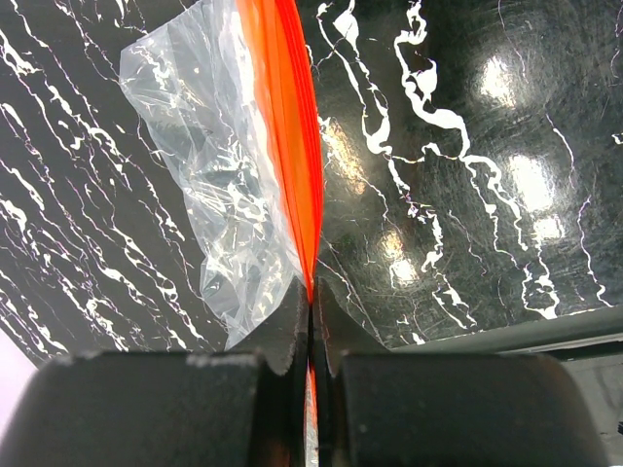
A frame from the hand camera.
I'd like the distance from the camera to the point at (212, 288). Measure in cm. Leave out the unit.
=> 39.0
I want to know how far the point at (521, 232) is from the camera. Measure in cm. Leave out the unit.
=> 26.7
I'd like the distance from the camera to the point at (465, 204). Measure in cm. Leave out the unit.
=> 27.1
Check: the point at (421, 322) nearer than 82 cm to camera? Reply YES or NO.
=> YES.
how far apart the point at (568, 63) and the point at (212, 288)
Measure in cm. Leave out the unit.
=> 34.0
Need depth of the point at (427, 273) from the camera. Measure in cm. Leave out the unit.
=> 30.6
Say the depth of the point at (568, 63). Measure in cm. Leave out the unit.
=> 21.6
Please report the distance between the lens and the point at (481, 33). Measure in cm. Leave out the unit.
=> 22.3
